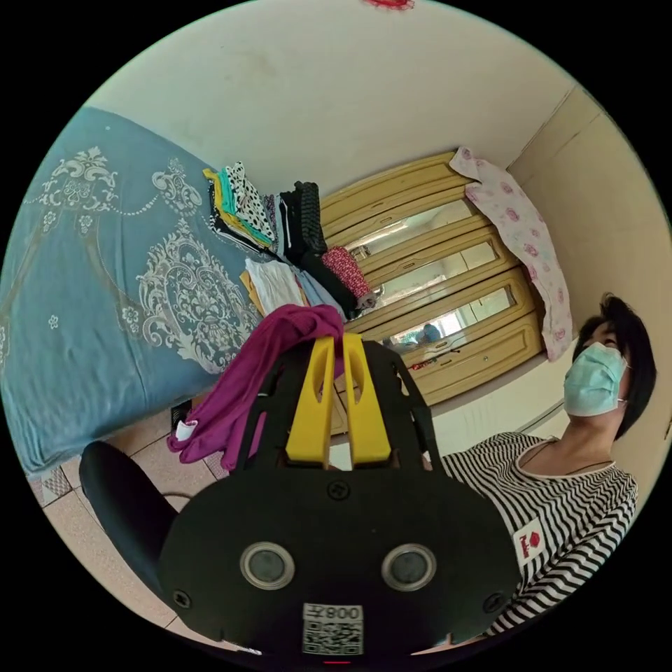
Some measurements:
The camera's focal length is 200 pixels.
depth diff the spot at [293, 229] - the white garment at pixel [275, 284]: 15.0 centimetres
range to the spot at [173, 334]: 33.3 centimetres
the spot at [460, 434] depth estimate: 133.2 centimetres
the spot at [220, 214] distance from viewpoint: 57.4 centimetres
depth reading for the spot at [193, 218]: 47.8 centimetres
estimated depth of the spot at [490, 413]: 123.4 centimetres
